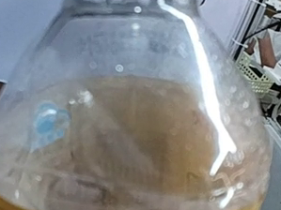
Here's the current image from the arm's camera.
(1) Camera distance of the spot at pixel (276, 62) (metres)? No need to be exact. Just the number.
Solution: 1.36
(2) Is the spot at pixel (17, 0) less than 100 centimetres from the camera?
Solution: yep
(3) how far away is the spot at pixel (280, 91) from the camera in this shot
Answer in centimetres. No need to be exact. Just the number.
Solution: 129
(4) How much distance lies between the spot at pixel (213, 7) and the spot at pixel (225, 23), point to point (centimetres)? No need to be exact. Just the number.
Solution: 5
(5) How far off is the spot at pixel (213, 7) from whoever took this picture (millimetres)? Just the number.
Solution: 715
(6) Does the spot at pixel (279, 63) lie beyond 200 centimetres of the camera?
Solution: nope
